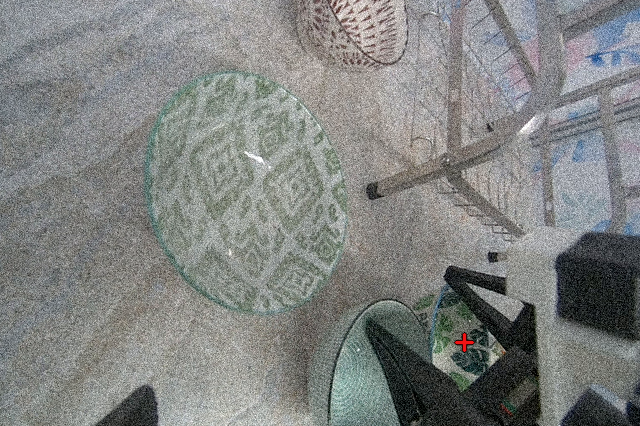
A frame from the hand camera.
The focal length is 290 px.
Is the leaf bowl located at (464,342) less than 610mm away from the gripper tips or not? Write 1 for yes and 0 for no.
1
